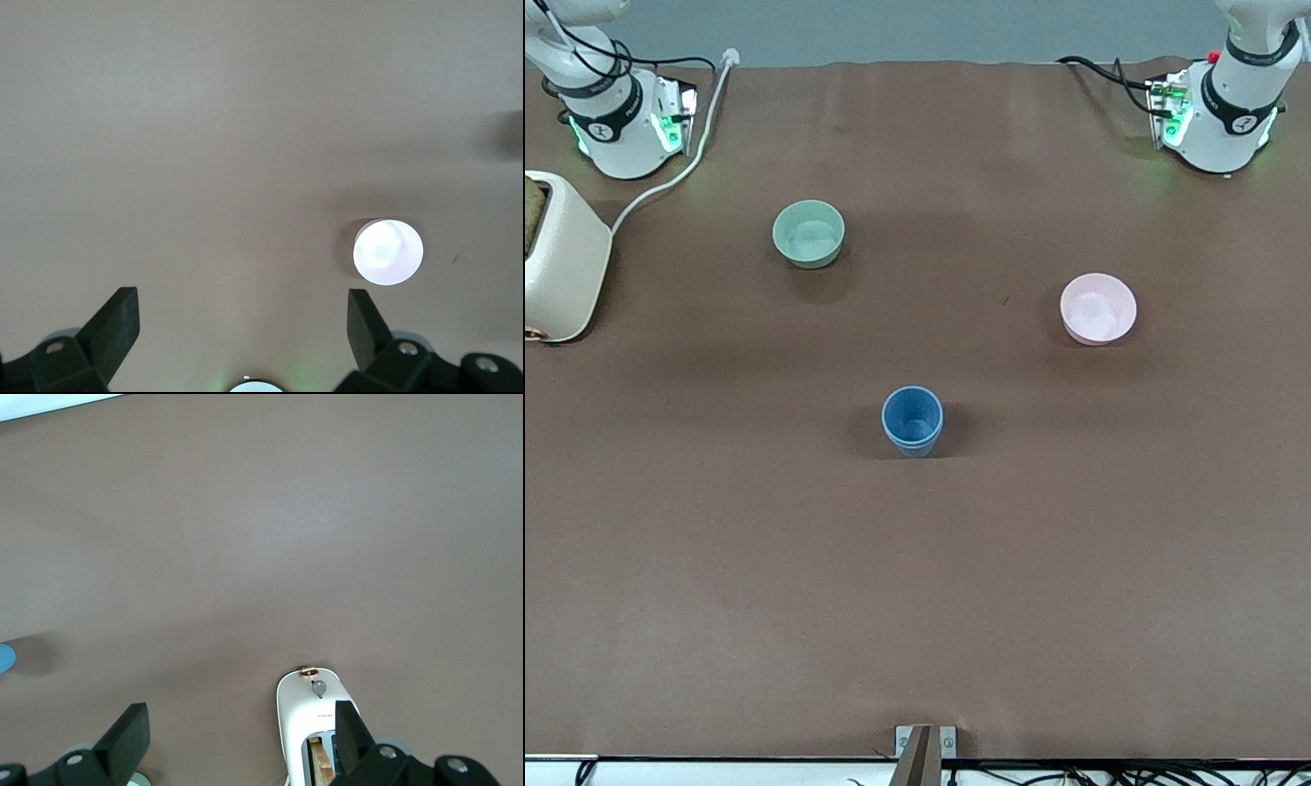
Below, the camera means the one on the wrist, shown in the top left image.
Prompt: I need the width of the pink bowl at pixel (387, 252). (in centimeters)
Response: 12.2 cm.

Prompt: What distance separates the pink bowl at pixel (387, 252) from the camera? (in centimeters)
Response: 64.2 cm.

